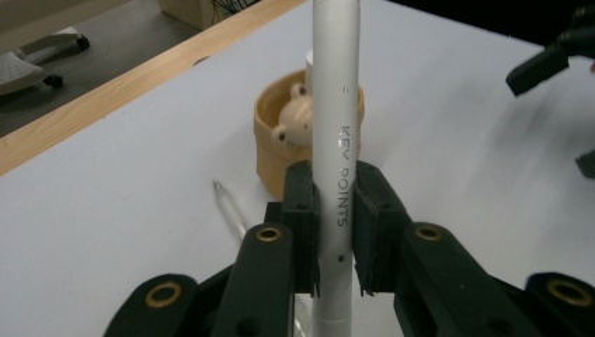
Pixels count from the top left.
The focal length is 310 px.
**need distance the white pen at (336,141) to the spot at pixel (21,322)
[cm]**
Estimated: 25.6 cm.

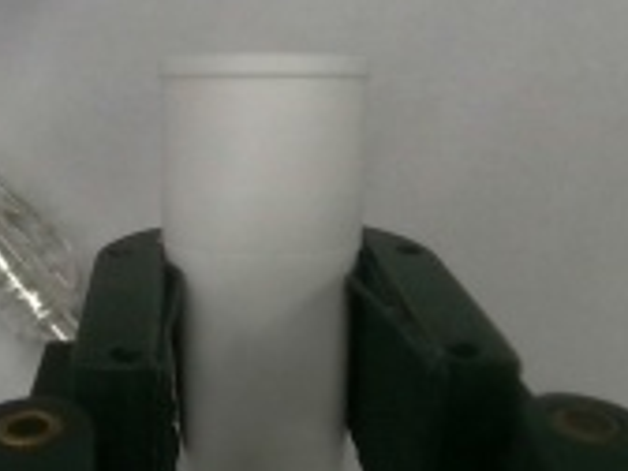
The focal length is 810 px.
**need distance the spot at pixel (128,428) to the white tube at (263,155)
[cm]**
Estimated: 2.9 cm.

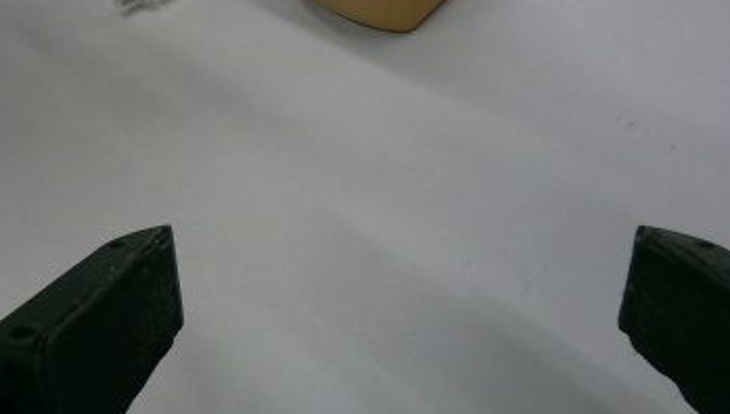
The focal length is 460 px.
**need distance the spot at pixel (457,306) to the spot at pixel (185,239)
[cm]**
Estimated: 9.6 cm.

